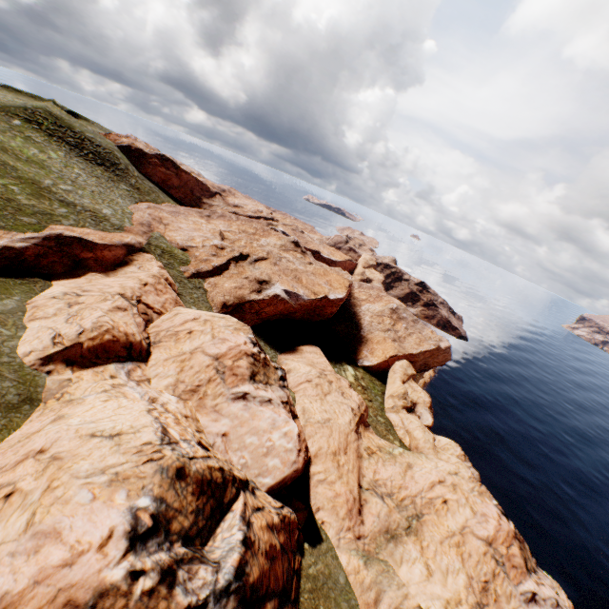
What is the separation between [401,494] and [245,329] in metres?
19.5

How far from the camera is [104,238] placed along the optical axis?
1282 inches

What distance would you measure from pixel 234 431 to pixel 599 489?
6584 centimetres

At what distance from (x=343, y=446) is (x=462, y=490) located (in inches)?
418

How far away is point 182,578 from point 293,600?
9.03 m

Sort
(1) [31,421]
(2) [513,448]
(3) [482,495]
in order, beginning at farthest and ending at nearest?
1. (2) [513,448]
2. (3) [482,495]
3. (1) [31,421]

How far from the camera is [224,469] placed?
14633 mm

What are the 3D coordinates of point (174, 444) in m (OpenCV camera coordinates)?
(-5.70, 6.16, 13.36)

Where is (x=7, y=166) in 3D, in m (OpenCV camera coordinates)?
(-32.90, -15.32, 33.69)

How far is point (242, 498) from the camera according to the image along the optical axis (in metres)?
14.2

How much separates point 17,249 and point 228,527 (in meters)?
26.3

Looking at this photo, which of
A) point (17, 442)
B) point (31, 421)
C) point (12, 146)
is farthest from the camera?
point (12, 146)

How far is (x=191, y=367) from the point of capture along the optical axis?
23.3 metres

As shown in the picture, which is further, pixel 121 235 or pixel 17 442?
pixel 121 235

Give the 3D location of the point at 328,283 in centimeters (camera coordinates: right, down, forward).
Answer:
(436, -385, 5472)

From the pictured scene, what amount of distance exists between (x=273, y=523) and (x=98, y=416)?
10.3 meters

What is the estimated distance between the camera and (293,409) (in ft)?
85.2

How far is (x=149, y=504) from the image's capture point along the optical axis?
1059 centimetres

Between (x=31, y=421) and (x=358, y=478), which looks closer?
(x=31, y=421)

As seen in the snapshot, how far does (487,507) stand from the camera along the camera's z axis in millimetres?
25734

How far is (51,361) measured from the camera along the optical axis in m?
18.5

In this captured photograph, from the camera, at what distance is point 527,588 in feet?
72.9

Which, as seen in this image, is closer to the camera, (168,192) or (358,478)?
(358,478)
